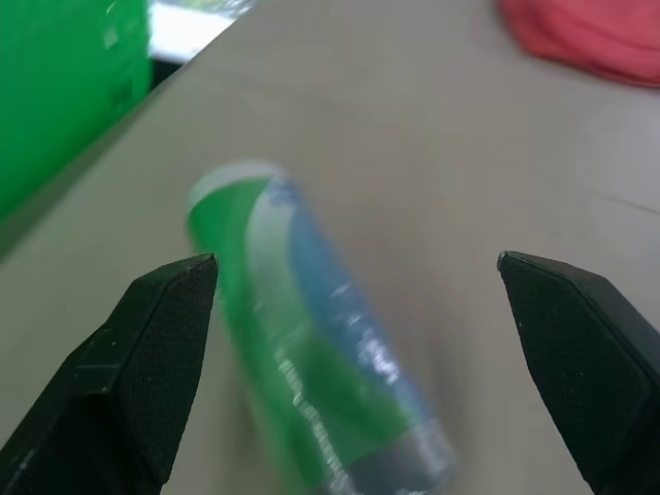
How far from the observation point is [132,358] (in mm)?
61

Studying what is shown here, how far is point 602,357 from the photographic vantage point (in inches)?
2.56

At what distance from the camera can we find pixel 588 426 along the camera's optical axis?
0.068 metres

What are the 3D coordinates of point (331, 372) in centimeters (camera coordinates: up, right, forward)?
(-3.8, 0.1, 12.5)

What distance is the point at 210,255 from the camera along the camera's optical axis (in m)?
0.101

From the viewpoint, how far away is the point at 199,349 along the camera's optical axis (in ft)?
0.282

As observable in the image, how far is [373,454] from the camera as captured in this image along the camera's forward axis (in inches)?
4.56

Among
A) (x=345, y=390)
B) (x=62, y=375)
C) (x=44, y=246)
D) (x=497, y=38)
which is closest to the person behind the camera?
(x=62, y=375)

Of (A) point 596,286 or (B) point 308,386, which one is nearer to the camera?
(A) point 596,286

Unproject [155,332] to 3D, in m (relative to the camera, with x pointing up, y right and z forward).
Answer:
(-0.014, -0.029, 0.068)

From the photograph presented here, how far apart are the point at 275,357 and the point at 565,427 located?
3.22 inches

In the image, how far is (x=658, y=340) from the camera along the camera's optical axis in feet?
0.200

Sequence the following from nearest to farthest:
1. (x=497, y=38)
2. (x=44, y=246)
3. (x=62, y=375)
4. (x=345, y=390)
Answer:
(x=62, y=375), (x=345, y=390), (x=44, y=246), (x=497, y=38)

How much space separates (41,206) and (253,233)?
118 mm

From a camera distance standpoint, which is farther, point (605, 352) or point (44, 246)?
point (44, 246)

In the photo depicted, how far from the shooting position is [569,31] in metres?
0.380

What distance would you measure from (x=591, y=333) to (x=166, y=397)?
0.240ft

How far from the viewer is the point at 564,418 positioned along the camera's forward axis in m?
0.074

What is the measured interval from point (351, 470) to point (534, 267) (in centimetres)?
7.5

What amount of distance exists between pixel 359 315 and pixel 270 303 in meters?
0.031

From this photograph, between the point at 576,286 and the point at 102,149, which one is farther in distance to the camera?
the point at 102,149

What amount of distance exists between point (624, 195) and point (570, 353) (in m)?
0.243

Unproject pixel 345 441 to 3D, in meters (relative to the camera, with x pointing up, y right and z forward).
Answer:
(-0.056, 0.005, 0.116)
